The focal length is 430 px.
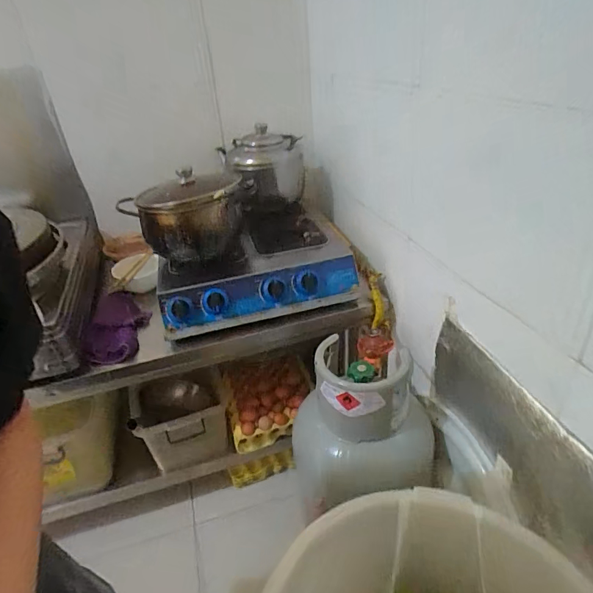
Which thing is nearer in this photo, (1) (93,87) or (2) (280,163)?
(2) (280,163)

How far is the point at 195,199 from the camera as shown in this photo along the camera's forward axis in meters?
0.92

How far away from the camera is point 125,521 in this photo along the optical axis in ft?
4.12

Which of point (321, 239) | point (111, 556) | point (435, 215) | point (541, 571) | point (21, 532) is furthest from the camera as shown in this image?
point (435, 215)

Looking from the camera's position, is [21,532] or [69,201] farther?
[69,201]

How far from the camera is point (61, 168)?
1200mm

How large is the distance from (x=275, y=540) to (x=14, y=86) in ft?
4.64

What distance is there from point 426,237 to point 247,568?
3.814 ft

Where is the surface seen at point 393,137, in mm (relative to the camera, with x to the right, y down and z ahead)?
(264, -431, 1161)

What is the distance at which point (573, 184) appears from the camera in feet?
3.79

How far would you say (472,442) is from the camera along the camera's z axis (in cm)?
90.4

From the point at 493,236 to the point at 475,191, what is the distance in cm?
17.1

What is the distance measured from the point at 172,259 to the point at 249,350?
0.915 ft

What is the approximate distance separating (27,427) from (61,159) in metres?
1.07

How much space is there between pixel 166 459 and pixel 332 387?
0.64 metres

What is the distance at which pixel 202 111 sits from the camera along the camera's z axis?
1.24 metres

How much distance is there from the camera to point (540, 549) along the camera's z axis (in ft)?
2.23

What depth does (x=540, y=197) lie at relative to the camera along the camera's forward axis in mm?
1210

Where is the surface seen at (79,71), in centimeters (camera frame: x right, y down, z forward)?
(-69.1, -71.6, 135.9)

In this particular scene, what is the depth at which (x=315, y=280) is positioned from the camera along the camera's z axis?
3.289 feet

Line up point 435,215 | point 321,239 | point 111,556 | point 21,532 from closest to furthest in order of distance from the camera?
point 21,532, point 321,239, point 111,556, point 435,215

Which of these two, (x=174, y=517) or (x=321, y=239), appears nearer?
(x=321, y=239)

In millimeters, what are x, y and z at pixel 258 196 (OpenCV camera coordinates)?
(-112, -294, 1254)
